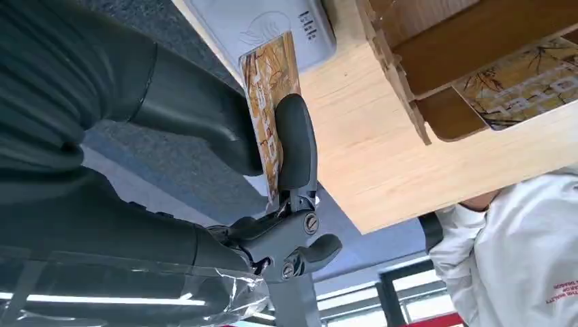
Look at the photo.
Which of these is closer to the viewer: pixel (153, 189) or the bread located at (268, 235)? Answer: Not in frame
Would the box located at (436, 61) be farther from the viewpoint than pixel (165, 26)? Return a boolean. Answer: False
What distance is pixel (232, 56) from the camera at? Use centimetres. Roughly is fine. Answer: 24 cm
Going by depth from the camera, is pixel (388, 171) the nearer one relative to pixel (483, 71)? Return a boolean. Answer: False
